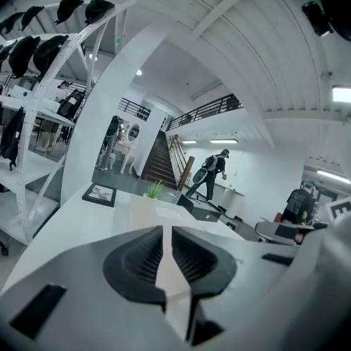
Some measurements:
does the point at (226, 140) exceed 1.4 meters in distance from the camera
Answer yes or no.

Yes.

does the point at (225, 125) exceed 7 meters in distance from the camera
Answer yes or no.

No.

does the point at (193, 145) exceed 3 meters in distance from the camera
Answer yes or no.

Yes.

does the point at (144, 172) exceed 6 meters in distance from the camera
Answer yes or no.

No.

